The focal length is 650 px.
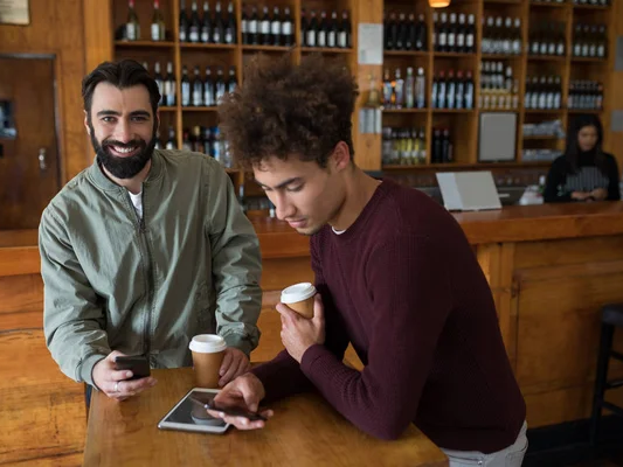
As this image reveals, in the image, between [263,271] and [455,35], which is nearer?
[263,271]

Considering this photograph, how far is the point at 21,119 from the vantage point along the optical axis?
197 inches

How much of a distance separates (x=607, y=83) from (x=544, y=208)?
4.07 meters

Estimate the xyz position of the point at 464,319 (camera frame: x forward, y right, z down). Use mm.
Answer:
(1190, 278, 156)

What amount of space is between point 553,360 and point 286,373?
205 cm

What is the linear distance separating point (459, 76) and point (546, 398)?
375cm

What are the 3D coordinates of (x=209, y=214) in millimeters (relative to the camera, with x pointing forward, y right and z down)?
(1816, -283, -54)

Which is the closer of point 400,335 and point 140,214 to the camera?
point 400,335

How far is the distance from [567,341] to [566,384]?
207 mm

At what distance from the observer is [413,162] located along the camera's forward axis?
19.7 ft

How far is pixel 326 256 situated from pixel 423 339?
1.06ft

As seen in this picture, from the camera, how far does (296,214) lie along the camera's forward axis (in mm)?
1178

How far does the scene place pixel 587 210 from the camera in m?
3.03

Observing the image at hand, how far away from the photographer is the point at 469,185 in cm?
320

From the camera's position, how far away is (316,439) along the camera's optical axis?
46.1 inches

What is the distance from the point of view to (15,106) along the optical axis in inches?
196

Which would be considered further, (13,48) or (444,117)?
(444,117)

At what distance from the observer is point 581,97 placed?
255 inches

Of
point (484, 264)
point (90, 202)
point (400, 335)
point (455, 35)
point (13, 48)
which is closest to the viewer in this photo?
point (400, 335)

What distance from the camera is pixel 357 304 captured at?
49.2 inches

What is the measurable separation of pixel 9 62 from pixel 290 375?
4.47m

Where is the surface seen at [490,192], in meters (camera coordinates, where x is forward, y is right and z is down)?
(3.20, 0.87, -0.20)

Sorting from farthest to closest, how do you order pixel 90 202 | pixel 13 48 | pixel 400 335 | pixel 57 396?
1. pixel 13 48
2. pixel 57 396
3. pixel 90 202
4. pixel 400 335
